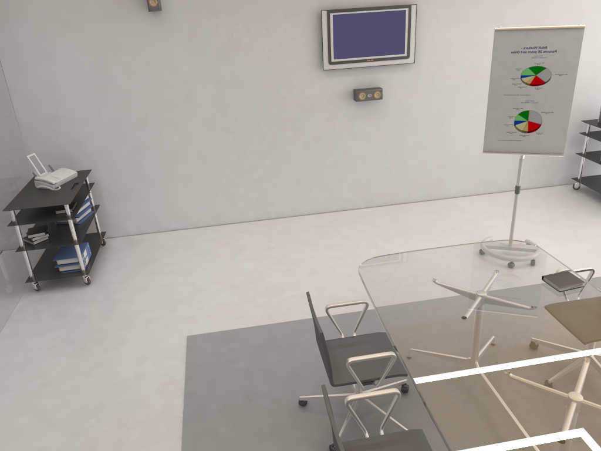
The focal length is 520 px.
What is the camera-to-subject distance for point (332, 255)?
5.25 meters

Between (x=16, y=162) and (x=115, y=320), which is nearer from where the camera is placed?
(x=115, y=320)

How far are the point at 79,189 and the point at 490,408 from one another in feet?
14.7

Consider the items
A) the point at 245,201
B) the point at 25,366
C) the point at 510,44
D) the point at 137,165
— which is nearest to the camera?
the point at 25,366

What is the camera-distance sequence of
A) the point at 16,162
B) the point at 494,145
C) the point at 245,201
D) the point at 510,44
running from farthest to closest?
the point at 245,201
the point at 16,162
the point at 494,145
the point at 510,44

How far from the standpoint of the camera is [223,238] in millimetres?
5744

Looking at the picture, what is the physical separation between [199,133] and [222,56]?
83cm

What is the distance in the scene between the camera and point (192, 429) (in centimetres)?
326

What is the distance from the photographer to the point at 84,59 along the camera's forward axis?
5.12 metres

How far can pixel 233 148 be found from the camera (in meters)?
5.74

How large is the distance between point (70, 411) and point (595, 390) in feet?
10.2

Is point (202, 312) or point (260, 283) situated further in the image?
point (260, 283)

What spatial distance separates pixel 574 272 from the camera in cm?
334

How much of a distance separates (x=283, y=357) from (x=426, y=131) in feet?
11.2

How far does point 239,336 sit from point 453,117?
364cm

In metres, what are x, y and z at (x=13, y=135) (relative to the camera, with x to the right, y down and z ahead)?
(-2.81, -0.88, 5.09)

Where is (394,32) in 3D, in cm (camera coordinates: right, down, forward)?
(99, -203, 546)

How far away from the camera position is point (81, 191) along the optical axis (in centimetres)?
527

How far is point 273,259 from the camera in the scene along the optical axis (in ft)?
17.2

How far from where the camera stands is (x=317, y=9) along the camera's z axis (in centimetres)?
530

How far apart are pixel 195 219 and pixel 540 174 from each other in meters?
4.29

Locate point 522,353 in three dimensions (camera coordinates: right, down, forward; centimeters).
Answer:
(113, 65, 266)

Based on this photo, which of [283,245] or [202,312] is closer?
[202,312]
